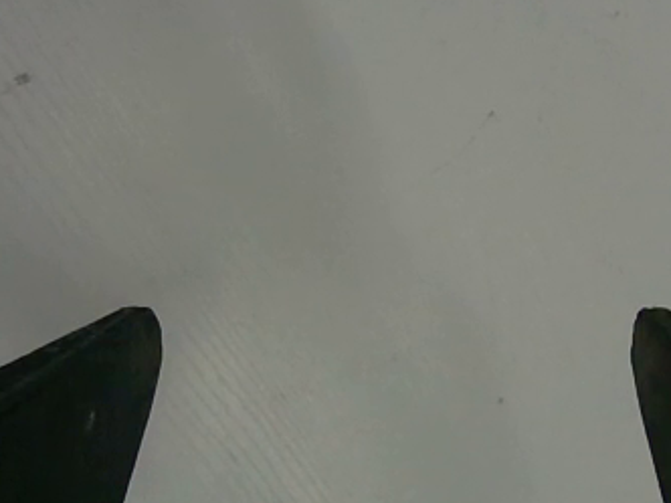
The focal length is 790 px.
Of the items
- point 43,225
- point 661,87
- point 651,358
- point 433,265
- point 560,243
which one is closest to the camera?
point 651,358

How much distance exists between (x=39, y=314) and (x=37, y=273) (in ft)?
0.04

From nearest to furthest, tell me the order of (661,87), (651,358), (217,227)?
(651,358) → (217,227) → (661,87)

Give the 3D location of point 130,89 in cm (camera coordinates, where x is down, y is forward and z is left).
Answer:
(-5.7, 28.4, 7.1)

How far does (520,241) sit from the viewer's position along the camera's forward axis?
344 millimetres

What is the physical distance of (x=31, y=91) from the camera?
272 mm

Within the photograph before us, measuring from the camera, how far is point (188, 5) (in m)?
0.29

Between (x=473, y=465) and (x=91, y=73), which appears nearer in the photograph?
(x=91, y=73)

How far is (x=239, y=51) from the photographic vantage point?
29.9 centimetres

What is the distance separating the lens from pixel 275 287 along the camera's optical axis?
0.30 metres

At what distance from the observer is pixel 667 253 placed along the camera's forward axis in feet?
1.24

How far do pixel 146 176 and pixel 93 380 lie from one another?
167 mm

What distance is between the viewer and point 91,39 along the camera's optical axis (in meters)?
0.28

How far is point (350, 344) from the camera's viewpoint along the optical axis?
0.31m

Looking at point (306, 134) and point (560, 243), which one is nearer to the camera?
point (306, 134)

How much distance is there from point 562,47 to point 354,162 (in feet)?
0.40

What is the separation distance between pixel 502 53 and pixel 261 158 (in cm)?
12.2

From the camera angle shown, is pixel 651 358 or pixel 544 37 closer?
pixel 651 358

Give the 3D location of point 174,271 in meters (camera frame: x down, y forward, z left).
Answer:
(0.007, 0.287, 0.056)

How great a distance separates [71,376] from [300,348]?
0.610 ft

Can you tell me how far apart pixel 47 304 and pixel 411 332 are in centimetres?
13.6

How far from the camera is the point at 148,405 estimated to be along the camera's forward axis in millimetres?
152

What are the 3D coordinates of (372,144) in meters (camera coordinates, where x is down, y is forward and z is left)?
(-0.043, 0.318, -0.016)
